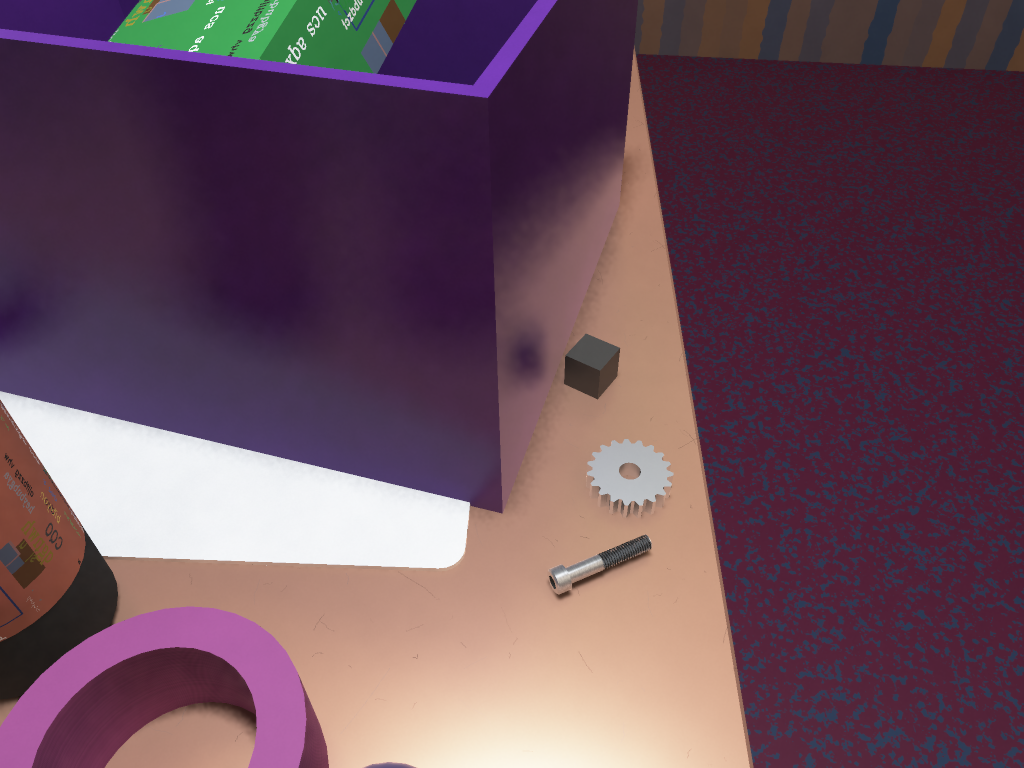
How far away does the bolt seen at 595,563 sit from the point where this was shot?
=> 37.9 cm.
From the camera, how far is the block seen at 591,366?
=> 45.5 cm.
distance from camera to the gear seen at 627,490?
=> 40.8 cm.
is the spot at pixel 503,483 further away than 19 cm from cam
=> Yes.
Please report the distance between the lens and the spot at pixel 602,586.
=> 38.1 cm.
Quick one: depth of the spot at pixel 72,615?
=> 34.1 cm.
